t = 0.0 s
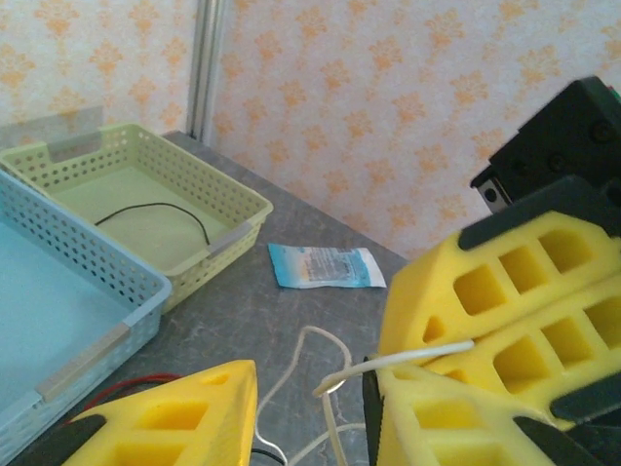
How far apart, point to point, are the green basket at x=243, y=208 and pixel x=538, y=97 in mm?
455 millimetres
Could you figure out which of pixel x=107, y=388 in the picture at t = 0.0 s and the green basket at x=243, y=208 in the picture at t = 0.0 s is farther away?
the green basket at x=243, y=208 in the picture at t = 0.0 s
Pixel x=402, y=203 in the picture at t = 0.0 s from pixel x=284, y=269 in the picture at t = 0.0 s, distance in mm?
279 millimetres
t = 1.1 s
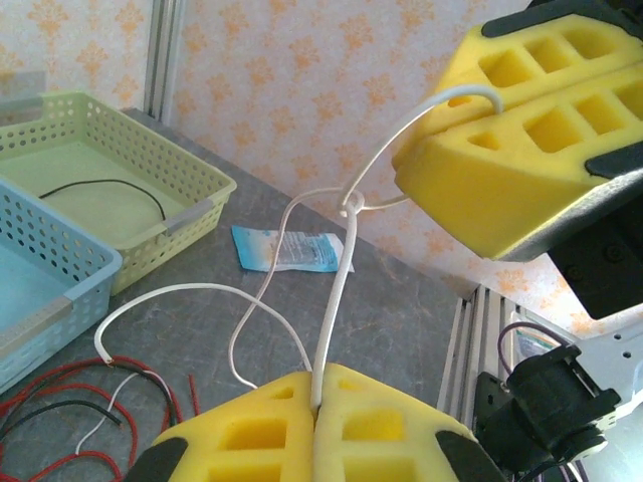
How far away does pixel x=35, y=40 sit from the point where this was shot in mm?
549 millimetres
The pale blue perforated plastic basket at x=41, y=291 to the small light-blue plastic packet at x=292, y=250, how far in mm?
309 millimetres
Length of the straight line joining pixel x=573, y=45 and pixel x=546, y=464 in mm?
433 millimetres
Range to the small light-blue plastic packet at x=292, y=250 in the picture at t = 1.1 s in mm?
582 millimetres
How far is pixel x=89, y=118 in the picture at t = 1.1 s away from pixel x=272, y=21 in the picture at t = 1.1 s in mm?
331 millimetres
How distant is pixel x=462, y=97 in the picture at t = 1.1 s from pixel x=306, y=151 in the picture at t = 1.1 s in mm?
663 millimetres
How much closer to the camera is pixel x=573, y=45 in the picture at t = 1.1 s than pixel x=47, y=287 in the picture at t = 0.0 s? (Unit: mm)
332 millimetres
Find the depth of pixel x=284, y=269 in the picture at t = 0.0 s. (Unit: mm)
564 millimetres
